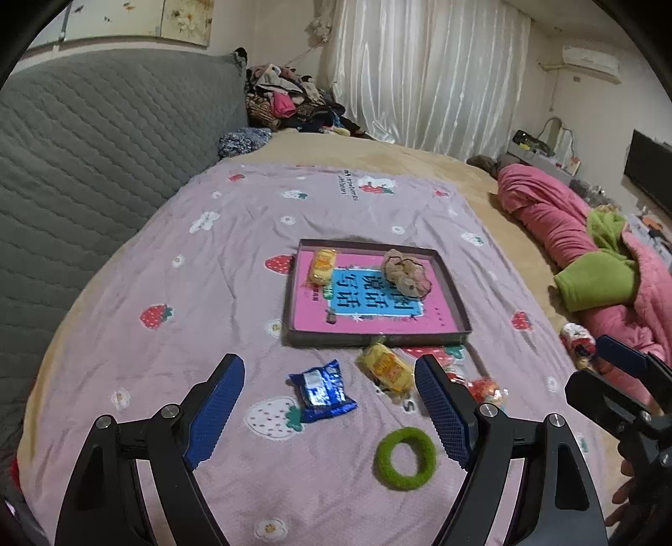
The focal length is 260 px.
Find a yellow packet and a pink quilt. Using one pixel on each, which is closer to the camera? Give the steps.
Yellow packet: pixel (384, 368), depth: about 34.1 cm
Pink quilt: pixel (545, 206), depth: about 68.2 cm
Depths: 34.1 < 68.2
Closer to the camera: yellow packet
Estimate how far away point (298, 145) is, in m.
1.206
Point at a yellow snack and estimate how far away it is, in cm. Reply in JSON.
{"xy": [323, 266], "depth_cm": 47.7}
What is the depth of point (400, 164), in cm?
111.9
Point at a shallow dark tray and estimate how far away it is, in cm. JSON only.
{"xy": [377, 338], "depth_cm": 37.0}
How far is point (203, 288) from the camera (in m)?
0.432
